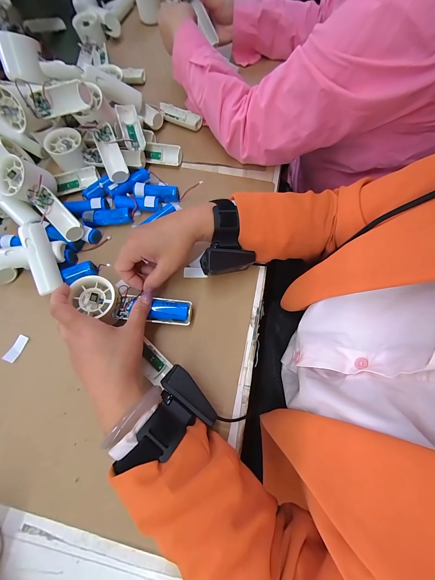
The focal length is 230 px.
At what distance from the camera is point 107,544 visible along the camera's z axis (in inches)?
9.62

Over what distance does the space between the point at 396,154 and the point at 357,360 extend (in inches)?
11.96

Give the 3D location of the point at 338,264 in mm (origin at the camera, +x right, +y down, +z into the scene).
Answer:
(128, -27, 246)

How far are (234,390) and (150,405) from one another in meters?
0.11

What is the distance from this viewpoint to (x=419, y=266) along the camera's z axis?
17.0cm

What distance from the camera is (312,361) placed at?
0.797 ft

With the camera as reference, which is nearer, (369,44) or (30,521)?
(369,44)

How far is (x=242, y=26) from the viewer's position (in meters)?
0.45

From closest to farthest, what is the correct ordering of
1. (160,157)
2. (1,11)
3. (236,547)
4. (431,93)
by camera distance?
1. (236,547)
2. (431,93)
3. (160,157)
4. (1,11)

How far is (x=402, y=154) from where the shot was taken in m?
0.33

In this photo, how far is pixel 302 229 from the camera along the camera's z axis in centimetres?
30.2

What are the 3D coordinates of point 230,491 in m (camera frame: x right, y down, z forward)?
(0.011, 0.177, 0.205)

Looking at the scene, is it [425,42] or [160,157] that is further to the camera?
[160,157]

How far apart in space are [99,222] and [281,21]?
52.8 cm

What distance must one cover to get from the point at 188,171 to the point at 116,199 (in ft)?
0.44

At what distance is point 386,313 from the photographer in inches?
8.58

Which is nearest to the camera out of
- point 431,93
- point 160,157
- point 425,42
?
point 425,42

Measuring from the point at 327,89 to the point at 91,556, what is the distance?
0.56m

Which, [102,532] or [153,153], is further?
[153,153]

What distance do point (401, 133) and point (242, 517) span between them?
461mm

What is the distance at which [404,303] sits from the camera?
20.4cm

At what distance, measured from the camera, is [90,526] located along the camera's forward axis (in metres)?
0.26

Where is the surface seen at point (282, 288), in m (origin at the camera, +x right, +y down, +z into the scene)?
(0.120, -0.002, 0.433)
